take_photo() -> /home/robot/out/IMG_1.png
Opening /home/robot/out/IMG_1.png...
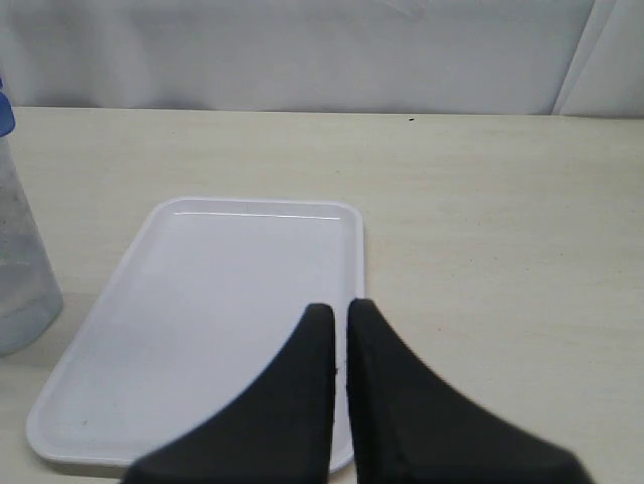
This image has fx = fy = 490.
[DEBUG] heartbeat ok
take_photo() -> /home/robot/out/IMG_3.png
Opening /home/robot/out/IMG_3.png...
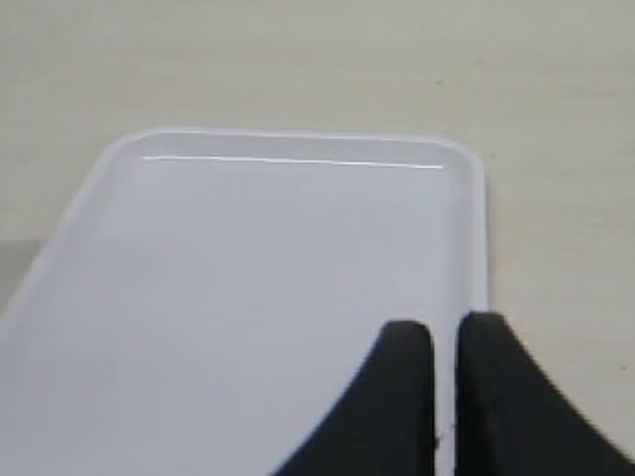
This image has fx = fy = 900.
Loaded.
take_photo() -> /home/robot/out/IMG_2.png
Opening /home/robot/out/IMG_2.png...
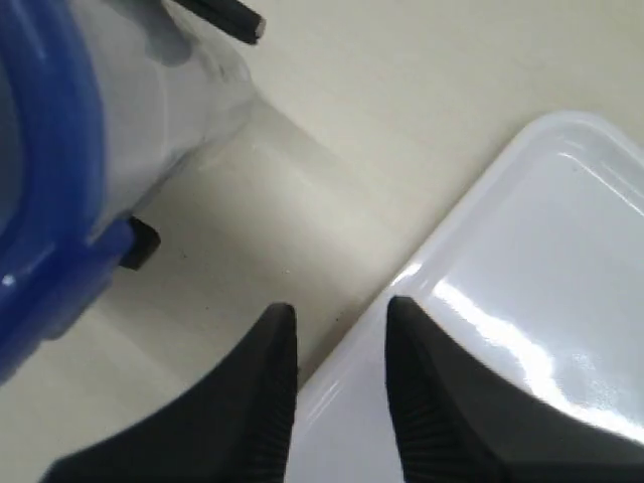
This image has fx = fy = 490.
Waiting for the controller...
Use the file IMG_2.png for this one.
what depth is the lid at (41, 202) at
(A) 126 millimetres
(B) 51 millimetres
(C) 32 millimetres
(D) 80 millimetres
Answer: (D)
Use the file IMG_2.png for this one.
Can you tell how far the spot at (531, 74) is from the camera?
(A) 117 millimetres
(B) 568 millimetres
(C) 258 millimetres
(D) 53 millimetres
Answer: (C)
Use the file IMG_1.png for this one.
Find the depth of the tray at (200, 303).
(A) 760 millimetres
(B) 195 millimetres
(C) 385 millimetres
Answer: (C)
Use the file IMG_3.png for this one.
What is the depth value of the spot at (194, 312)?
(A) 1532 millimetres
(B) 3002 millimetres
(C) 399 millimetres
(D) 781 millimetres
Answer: (C)
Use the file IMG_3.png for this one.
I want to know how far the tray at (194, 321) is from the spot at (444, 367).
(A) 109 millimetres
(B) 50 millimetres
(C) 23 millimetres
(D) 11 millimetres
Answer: (A)
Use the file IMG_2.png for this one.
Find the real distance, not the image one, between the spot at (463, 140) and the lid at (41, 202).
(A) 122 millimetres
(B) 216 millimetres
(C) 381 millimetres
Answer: (B)
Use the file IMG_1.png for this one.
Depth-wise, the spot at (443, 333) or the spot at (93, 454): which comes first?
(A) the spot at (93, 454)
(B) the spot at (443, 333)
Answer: (A)
